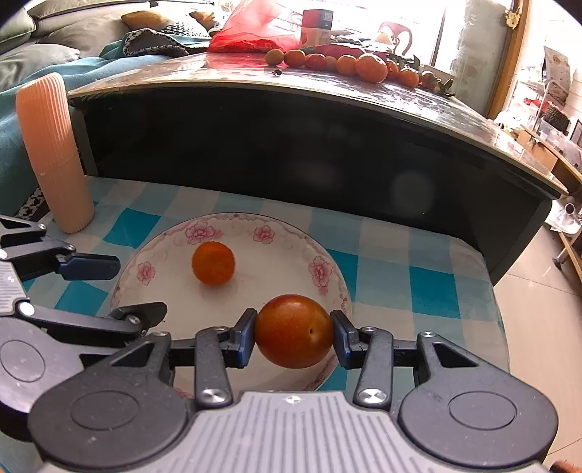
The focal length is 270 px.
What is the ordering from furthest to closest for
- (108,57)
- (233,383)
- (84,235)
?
(108,57) > (84,235) > (233,383)

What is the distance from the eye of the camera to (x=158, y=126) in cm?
26.0

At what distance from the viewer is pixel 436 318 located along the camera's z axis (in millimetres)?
228

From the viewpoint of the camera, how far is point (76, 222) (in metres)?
0.248

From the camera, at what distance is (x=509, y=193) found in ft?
0.755

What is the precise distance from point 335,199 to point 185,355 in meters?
0.245

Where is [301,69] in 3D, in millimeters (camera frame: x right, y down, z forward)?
(13, -253, 312)

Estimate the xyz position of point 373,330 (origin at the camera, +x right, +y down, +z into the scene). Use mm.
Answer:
(32, 31, 102)

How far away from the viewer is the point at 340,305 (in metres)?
0.199

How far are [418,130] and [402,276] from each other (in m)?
0.145

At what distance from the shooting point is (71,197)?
0.227 meters

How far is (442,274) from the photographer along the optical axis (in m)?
0.264

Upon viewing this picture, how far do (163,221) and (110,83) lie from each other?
0.203 m

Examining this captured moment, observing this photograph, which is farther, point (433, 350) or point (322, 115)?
point (322, 115)

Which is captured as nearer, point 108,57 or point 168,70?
point 168,70

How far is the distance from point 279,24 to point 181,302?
650 mm

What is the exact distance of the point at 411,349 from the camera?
0.087m

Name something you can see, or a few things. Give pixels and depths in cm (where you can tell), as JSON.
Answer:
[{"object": "reddish-orange round fruit", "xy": [293, 331], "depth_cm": 11.7}, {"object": "peach ribbed cylinder", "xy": [54, 153]}, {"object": "dark table", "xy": [291, 153], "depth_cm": 26.3}, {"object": "red plastic bag", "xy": [250, 33], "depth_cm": 50.0}]
